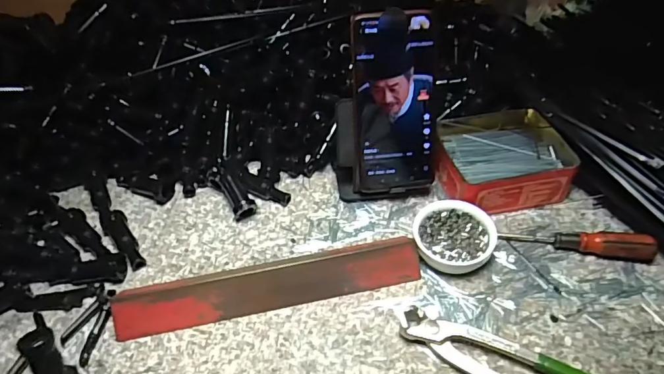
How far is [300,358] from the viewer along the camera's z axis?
37.0 cm

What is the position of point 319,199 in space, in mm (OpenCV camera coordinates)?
(-13, 13, 493)

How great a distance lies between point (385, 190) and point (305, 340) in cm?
16.9

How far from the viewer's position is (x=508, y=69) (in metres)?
0.524

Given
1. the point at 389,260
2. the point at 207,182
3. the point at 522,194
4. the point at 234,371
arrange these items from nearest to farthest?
the point at 234,371 → the point at 389,260 → the point at 522,194 → the point at 207,182

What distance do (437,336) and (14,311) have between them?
36.3 centimetres

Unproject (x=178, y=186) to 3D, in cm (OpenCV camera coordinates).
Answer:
(-16.7, 0.0, 50.8)

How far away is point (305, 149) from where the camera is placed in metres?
0.526

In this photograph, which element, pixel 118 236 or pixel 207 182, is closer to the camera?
pixel 118 236

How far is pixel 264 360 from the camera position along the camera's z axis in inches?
14.55

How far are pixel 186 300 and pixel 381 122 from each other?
0.237 meters

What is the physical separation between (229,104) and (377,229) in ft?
0.742

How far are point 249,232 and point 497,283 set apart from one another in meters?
0.237

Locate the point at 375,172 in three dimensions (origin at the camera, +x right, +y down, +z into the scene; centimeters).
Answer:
(4.3, -1.4, 46.5)

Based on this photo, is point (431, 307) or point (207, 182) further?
point (207, 182)

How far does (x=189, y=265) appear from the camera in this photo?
438 mm

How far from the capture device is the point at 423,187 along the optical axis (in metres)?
0.482

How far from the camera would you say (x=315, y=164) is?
51.2cm

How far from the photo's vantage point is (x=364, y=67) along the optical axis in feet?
1.404

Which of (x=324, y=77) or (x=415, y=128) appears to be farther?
(x=324, y=77)

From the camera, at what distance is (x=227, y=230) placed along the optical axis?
467 mm

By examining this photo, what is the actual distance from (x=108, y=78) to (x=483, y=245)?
0.483m

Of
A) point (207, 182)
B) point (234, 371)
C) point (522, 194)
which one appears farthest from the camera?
point (207, 182)
